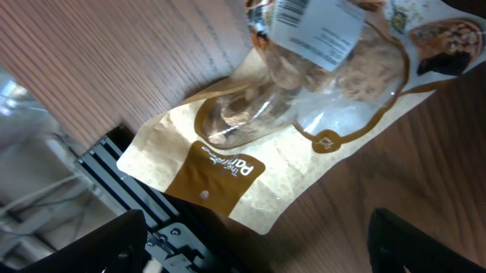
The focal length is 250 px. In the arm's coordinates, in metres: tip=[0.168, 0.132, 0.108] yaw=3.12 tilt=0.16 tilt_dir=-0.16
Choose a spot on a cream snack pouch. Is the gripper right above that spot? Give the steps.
Cream snack pouch: at (233, 152)
Spot straight below the gripper: (264, 132)
Gap right in the image ≈ -0.024 m
Gap up in the image ≈ -0.024 m
Image right, in the arm's axes = (cos(yaw), sin(yaw)) = (cos(3.12), sin(3.12)) = (-1.000, 0.022)
Image up, in the arm's axes = (-sin(yaw), cos(yaw)) = (-0.022, -1.000)
Move = gap right · image right + gap up · image up = -0.024 · (-1.000, 0.022) + (-0.024) · (-0.022, -1.000) = (0.025, 0.023) m
Target = tip + move = (0.168, 0.132) + (0.025, 0.023) = (0.193, 0.155) m
Length of the move = √(0.025² + 0.023²) = 0.034 m
Lined up (within 0.02 m)? 0.034 ≥ 0.02, so no
